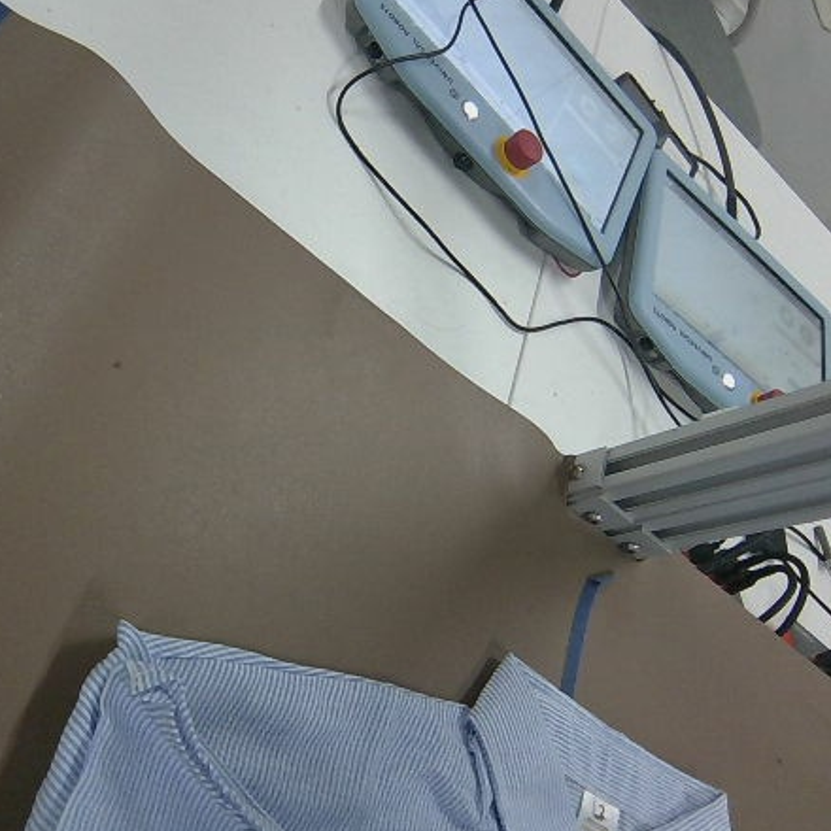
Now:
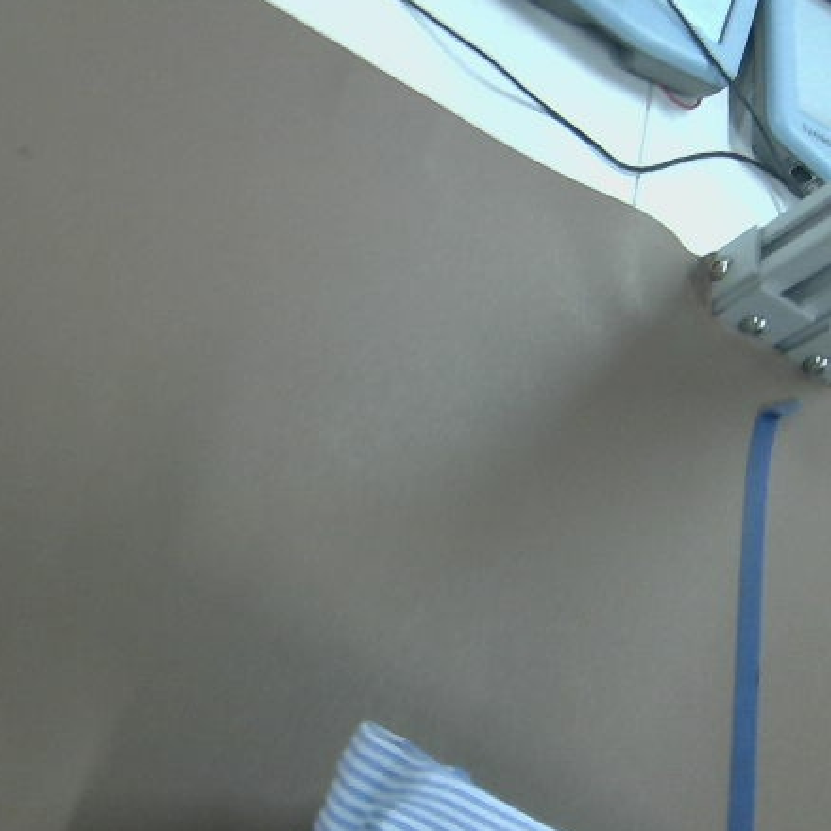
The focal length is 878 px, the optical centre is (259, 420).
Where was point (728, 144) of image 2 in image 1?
[596, 310]
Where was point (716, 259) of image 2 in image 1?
[575, 463]
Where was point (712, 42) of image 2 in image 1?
[597, 230]
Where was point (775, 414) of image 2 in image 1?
[597, 581]
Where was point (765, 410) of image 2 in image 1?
[592, 578]
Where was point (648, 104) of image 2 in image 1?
[541, 271]
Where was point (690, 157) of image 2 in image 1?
[566, 321]
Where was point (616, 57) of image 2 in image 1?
[523, 229]
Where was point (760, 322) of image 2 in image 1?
[597, 516]
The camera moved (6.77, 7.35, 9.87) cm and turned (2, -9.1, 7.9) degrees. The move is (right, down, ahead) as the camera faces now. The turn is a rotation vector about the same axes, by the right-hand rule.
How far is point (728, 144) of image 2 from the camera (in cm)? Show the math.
In image 1: (596, 310)
Lens distortion: small
With the camera's turn undone = (596, 310) rotated by (-2, 9.1, -7.9) degrees = (747, 275)
Disparity in y = 275 - 144 = 131 px
Pixels from centre = 275 - 420 = -145 px
Depth = (focal length · move down - pixels from centre · move ahead) / disparity = (878 · 7.35 - (-145) · 9.87) / 131 = (6453.3 - (-1431.15)) / 131 = 7884.45 / 131 = 60.2 cm
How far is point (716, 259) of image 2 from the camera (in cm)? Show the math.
In image 1: (575, 463)
Lens distortion: small
With the camera's turn undone = (575, 463) rotated by (-2, 9.1, -7.9) degrees = (749, 441)
Disparity in y = 441 - 259 = 182 px
Pixels from centre = 441 - 420 = 21 px
Depth = (focal length · move down - pixels from centre · move ahead) / disparity = (878 · 7.35 - 21 · 9.87) / 182 = (6453.3 - 207.27) / 182 = 6246.03 / 182 = 34.3 cm
